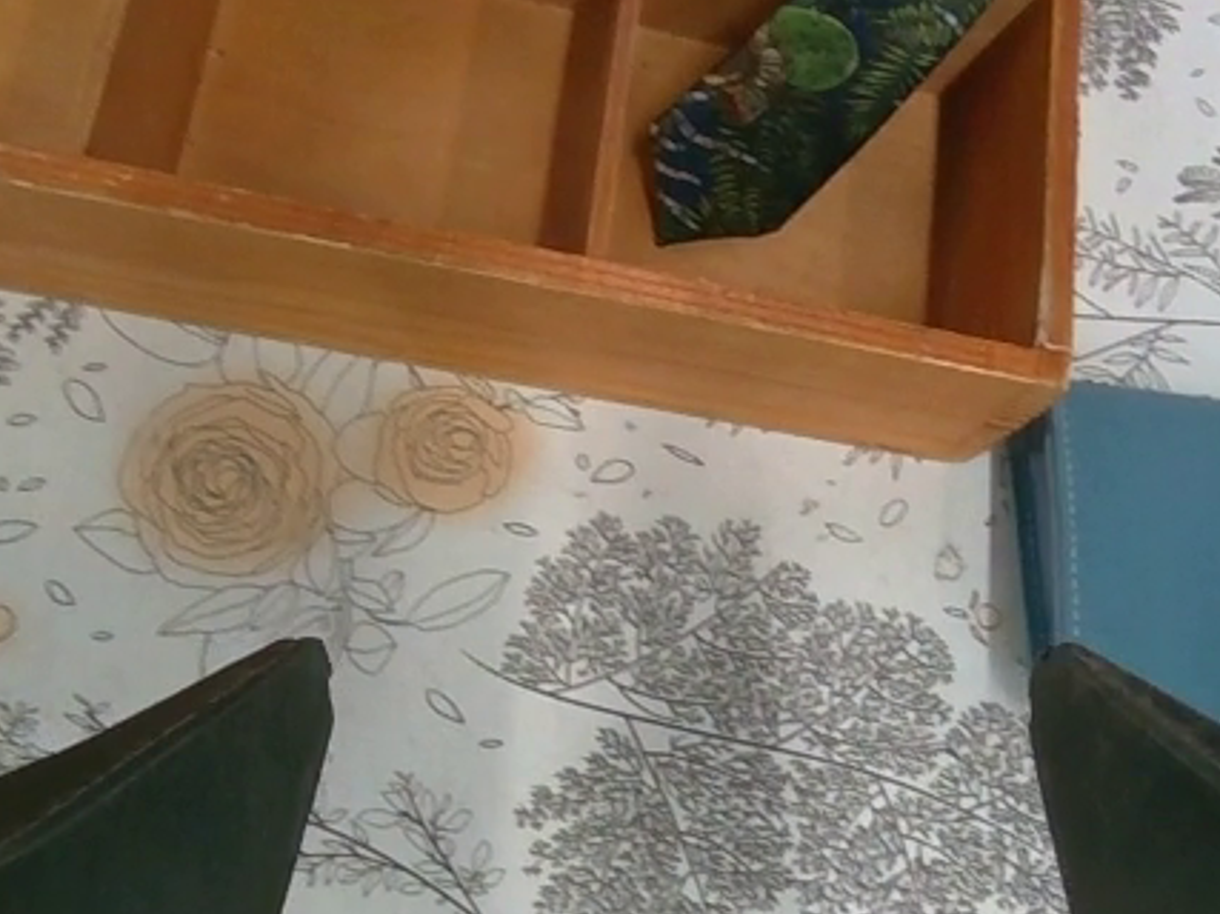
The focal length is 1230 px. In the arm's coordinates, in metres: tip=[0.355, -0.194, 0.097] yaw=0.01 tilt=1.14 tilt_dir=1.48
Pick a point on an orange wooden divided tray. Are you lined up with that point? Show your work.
Orange wooden divided tray: pixel (227, 72)
Where the gripper would land if lowered straight down: (584, 731)
Offset right in the picture ≈ -0.077 m
Offset up in the picture ≈ 0.130 m
Picture right, in the arm's axes = (cos(yaw), sin(yaw)) = (cos(0.01), sin(0.01)) = (1.000, 0.010)
Picture up, in the arm's axes = (-sin(yaw), cos(yaw)) = (-0.010, 1.000)
Move = offset right × picture right + offset up × picture up = -0.077 × (1.000, 0.010) + 0.130 × (-0.010, 1.000) = (-0.078, 0.129) m
Target = tip + move = (0.355, -0.194) + (-0.078, 0.129) = (0.277, -0.065) m
Length of the move = √((-0.078)² + 0.129²) = 0.151 m
Lined up (within 0.02 m)? 0.151 ≥ 0.02, so no
